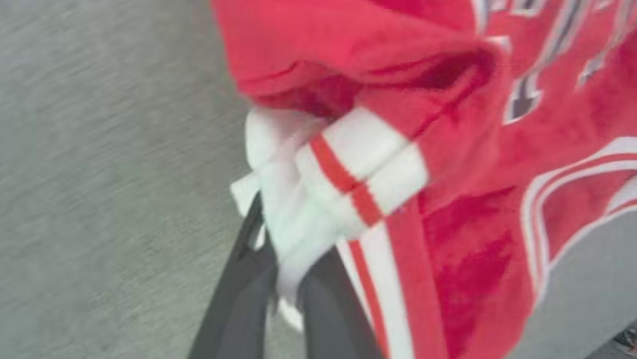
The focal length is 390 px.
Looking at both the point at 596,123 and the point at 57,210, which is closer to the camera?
the point at 57,210

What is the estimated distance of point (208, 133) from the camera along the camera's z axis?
15.3 centimetres

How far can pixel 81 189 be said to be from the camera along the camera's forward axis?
5.78 inches

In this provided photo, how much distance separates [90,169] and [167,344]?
0.08m

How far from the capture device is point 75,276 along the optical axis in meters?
0.15

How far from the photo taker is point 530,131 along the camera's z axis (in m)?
0.17

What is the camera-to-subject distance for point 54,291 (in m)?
0.15

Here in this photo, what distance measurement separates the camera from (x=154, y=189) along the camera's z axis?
0.15m

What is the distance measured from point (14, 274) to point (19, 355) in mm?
32

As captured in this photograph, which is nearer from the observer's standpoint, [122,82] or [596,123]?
[122,82]

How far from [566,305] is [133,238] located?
8.65 inches

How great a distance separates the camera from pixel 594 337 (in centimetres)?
23.3

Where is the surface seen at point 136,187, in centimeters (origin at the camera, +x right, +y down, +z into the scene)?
(-7.2, 0.3, 15.1)

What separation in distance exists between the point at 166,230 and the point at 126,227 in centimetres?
1.5

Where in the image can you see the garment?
[420,15]

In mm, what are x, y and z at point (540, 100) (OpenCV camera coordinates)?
(92, -33, 166)

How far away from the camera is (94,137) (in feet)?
0.47

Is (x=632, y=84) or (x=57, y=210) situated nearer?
(x=57, y=210)
